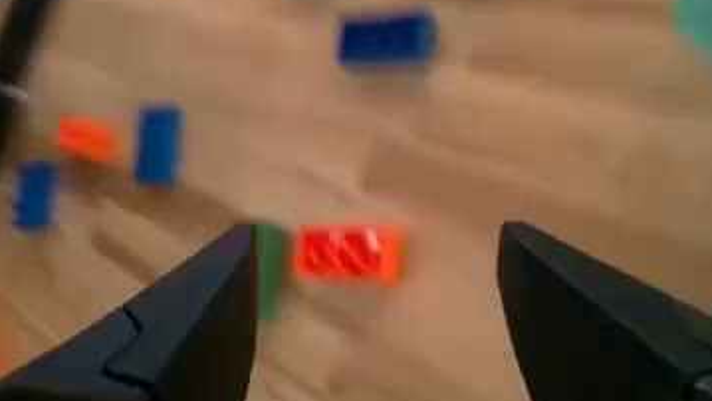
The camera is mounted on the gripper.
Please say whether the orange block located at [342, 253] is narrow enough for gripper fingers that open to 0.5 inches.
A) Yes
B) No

B

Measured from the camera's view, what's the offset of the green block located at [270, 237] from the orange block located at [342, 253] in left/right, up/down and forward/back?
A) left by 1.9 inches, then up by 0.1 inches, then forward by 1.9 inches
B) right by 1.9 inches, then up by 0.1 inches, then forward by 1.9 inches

A

